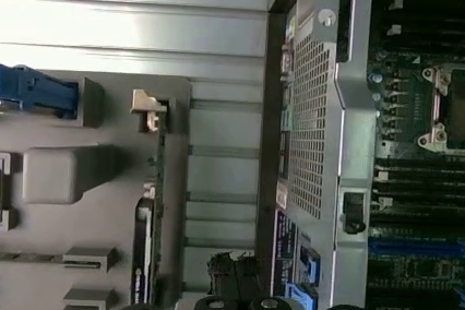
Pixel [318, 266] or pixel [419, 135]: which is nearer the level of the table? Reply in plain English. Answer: The one that's lower is pixel [419, 135].
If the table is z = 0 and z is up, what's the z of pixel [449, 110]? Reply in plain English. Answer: Relative to the table, the height of pixel [449, 110] is 1.6 cm.
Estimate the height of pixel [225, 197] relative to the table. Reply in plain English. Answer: Pixel [225, 197] is 0.0 cm above the table.
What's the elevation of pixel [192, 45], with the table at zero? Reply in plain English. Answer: Relative to the table, the height of pixel [192, 45] is 0.0 cm.
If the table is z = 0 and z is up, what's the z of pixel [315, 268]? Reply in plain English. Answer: Relative to the table, the height of pixel [315, 268] is 14.4 cm.
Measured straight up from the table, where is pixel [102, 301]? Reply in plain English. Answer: Relative to the table, the height of pixel [102, 301] is 2.9 cm.
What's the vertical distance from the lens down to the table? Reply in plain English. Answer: The lens's height over the table is 36.9 cm.
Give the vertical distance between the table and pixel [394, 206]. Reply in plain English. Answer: Relative to the table, the height of pixel [394, 206] is 1.8 cm.
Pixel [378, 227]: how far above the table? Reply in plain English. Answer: Relative to the table, the height of pixel [378, 227] is 1.9 cm.
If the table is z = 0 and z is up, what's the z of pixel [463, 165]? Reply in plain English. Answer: Pixel [463, 165] is 1.5 cm above the table.
